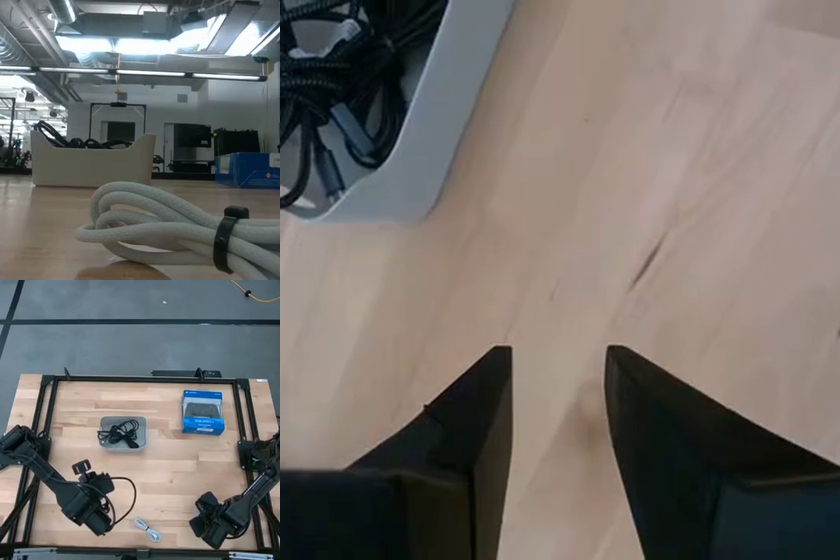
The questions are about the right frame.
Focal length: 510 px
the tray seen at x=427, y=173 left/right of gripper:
Left
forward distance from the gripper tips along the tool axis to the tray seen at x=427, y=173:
18.1 cm
